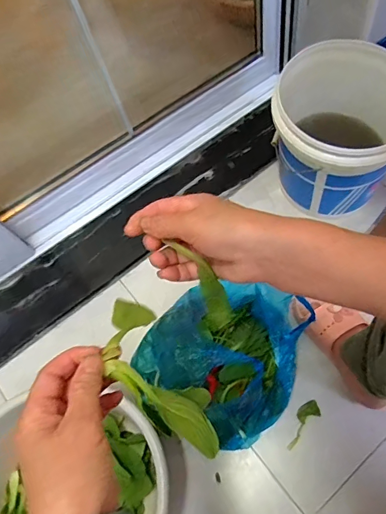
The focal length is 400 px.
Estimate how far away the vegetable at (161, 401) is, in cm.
34.7
